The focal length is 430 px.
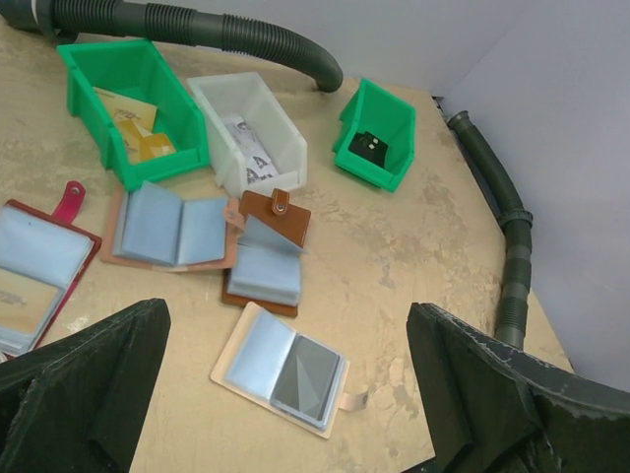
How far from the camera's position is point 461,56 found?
3.087 feet

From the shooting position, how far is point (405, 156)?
73.6 centimetres

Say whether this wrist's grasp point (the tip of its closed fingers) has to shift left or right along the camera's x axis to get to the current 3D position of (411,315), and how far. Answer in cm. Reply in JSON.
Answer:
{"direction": "right", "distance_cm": 4.2}

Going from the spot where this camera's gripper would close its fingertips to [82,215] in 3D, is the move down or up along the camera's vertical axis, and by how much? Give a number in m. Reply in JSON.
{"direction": "up", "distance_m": 0.050}

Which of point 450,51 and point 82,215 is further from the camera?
point 450,51

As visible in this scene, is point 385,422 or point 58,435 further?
point 385,422

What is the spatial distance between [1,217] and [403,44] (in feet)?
2.480

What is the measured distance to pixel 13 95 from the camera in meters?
0.523

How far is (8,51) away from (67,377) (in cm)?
64.5

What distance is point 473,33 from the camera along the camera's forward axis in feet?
2.903

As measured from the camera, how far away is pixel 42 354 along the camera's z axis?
0.298ft

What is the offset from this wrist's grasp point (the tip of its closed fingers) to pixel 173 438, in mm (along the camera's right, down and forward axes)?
(-135, 180, 279)

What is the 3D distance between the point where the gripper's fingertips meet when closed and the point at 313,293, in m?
0.446

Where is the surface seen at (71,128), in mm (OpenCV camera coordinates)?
(-313, -138, 537)

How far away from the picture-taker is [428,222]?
78.0 centimetres

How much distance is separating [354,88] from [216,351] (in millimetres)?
617

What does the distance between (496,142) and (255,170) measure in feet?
1.946

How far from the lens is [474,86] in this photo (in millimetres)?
987

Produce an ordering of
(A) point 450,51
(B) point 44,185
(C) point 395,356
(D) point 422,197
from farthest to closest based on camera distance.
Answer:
(A) point 450,51 → (D) point 422,197 → (C) point 395,356 → (B) point 44,185

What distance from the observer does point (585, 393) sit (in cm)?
7.1

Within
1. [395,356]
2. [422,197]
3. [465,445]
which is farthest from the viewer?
[422,197]

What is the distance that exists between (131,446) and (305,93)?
754mm

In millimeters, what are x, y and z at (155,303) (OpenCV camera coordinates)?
(-51, 21, 135)

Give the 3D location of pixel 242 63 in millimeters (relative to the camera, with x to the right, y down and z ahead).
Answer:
(-129, -306, 751)

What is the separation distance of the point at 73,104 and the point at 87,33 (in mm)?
146

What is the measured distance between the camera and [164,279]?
1.644ft

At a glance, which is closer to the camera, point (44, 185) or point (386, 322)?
point (44, 185)
